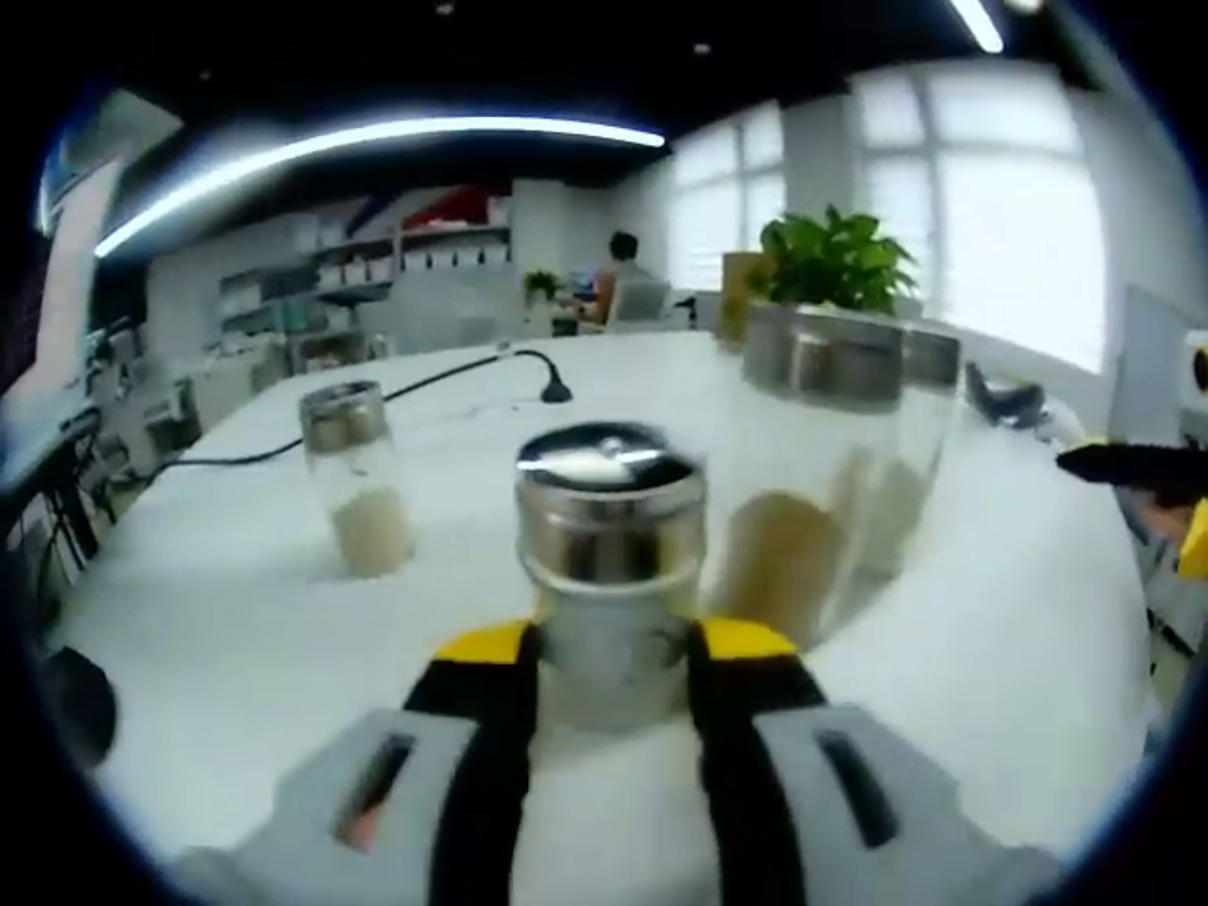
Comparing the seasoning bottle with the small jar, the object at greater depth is the small jar.
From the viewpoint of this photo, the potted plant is 25.9 inches away.
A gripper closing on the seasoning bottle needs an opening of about 1.4 inches.
